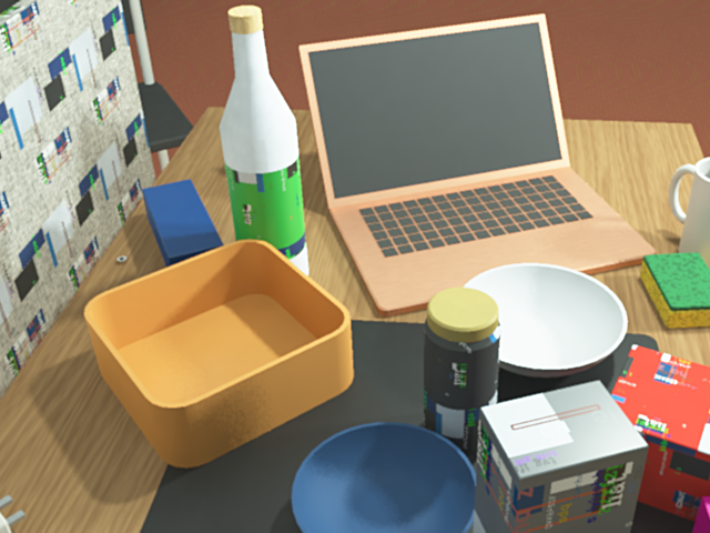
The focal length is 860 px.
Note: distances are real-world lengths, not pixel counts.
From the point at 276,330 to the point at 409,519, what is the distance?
276 millimetres

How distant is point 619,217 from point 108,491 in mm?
653

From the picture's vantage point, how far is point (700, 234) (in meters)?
0.934

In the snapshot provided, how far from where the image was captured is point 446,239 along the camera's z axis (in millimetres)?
1000

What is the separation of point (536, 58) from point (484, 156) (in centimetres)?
14.9

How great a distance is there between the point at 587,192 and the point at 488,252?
190 mm

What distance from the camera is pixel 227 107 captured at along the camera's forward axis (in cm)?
85.2

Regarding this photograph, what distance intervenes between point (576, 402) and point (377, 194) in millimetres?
562

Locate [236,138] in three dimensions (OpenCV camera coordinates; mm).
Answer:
(-115, -125, 845)

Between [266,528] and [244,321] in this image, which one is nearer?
[266,528]

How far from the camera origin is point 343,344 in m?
0.785

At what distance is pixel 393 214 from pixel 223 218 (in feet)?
0.703

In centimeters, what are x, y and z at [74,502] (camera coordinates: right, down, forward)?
(-23.2, 19.5, 72.0)

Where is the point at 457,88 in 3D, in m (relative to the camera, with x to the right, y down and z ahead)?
(0.132, -0.229, 1.103)

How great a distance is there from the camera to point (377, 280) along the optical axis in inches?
37.01

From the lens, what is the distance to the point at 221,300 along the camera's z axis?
0.925 meters

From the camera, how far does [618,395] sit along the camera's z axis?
26.93 inches

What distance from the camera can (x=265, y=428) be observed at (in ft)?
2.533

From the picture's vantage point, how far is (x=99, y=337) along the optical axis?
78.6cm
